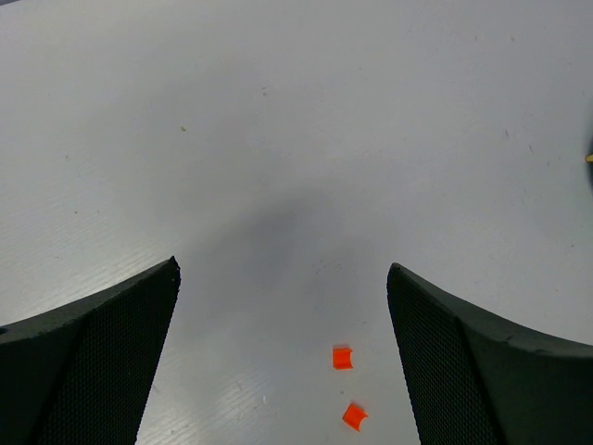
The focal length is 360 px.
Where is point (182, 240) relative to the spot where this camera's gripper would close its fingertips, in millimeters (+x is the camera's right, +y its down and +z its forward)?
(-88, -5, 151)

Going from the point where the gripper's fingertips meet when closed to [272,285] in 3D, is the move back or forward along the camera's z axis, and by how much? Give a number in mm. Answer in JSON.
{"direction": "forward", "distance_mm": 167}

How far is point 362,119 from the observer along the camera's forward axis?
1.175ft

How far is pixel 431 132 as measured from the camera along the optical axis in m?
0.379

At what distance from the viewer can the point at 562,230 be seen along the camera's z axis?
1.356ft

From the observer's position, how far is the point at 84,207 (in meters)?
0.283

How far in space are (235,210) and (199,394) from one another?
153 millimetres

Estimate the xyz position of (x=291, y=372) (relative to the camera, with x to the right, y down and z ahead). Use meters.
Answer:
(-0.003, 0.127, 0.313)

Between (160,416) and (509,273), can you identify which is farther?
(509,273)

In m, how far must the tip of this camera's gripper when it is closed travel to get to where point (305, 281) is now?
0.179

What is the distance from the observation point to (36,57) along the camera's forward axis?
0.285m

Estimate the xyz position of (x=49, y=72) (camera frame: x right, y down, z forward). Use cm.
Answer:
(-19.6, -12.1, 28.6)

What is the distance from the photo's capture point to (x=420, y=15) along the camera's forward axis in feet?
1.286

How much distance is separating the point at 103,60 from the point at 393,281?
0.299m

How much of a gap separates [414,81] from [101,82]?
300 millimetres

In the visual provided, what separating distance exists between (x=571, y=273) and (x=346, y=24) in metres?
0.372

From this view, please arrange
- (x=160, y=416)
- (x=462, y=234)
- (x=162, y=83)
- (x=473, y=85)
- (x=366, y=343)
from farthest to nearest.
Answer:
(x=473, y=85)
(x=462, y=234)
(x=366, y=343)
(x=162, y=83)
(x=160, y=416)

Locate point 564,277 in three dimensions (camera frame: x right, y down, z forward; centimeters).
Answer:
(30.6, 6.0, 40.7)

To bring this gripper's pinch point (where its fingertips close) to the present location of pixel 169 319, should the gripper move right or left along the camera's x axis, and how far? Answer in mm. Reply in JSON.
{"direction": "left", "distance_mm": 43}

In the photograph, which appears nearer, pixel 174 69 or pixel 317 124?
pixel 174 69

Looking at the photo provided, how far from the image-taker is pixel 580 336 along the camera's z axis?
0.404m

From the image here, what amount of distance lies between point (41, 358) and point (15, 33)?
0.325 metres

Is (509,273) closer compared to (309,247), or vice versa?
(309,247)

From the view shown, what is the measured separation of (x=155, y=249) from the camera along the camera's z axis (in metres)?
0.293

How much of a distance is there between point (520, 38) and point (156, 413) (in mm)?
548

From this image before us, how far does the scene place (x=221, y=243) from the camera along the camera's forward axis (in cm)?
30.8

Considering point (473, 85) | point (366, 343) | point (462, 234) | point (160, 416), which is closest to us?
point (160, 416)
